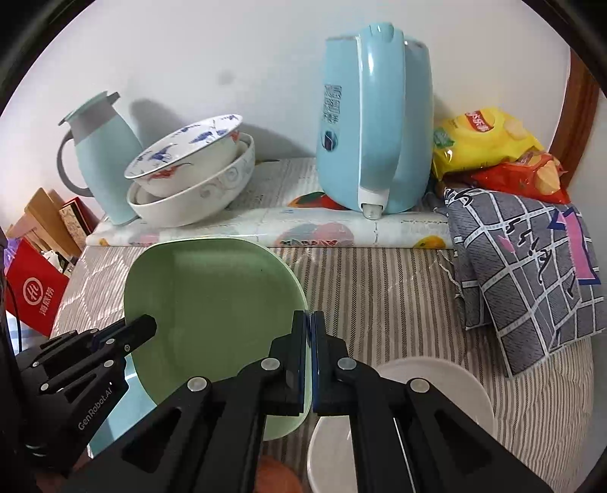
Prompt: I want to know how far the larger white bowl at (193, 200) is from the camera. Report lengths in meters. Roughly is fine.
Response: 0.23

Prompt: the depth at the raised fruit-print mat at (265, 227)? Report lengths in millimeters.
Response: 246

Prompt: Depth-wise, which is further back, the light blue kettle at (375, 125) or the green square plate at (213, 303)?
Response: green square plate

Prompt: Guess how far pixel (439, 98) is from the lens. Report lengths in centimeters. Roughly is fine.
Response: 26

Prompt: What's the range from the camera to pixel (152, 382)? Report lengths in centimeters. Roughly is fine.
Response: 14

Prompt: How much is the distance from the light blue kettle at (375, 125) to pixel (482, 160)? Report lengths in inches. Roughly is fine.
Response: 8

